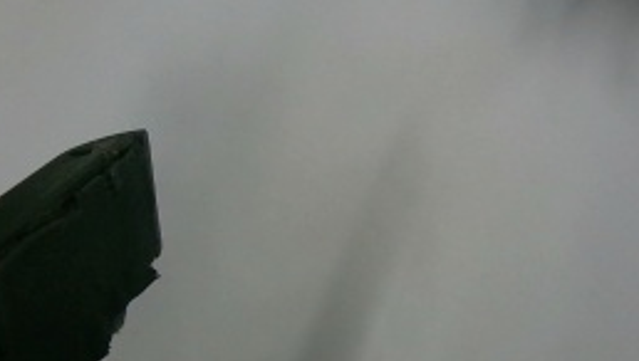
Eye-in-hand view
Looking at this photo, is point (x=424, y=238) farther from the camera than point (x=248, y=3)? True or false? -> false
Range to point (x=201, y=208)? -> 23.4 centimetres
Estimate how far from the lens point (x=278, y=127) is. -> 24.6 centimetres
